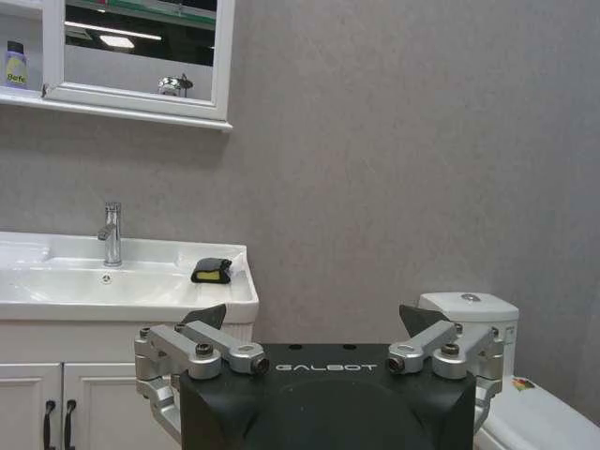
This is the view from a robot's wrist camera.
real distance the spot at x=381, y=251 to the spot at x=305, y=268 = 28.7 cm.
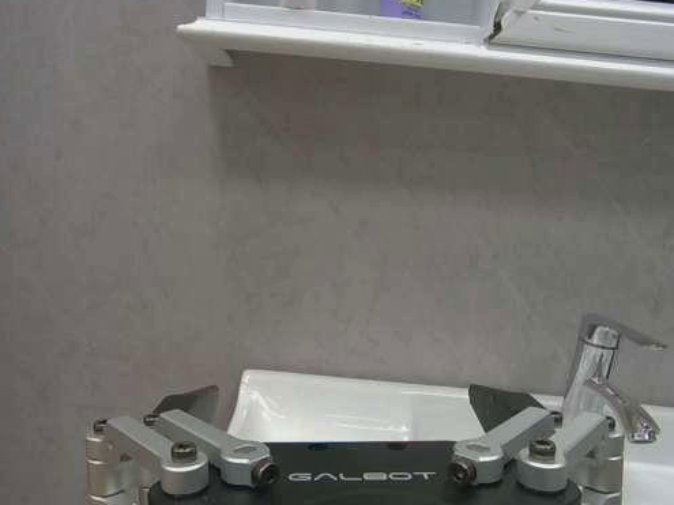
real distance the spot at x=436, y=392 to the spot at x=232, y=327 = 26.4 cm.
